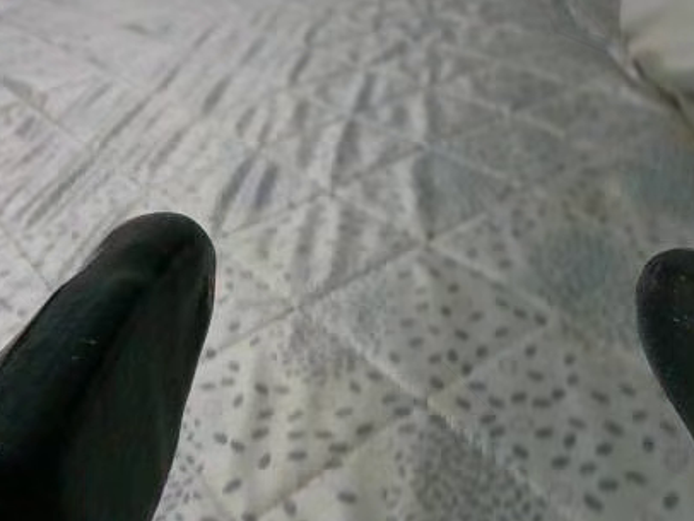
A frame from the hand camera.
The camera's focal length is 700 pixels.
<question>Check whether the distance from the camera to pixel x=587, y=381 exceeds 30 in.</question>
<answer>No</answer>
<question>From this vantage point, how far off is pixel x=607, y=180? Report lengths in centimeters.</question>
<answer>48.6 cm or so.</answer>
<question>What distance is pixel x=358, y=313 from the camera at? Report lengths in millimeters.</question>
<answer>I'd say 389 mm.</answer>
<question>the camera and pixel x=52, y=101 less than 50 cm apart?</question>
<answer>No</answer>
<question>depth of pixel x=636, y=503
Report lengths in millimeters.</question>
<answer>278 mm, roughly.</answer>
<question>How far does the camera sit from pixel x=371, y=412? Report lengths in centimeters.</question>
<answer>Roughly 32.9 cm.</answer>
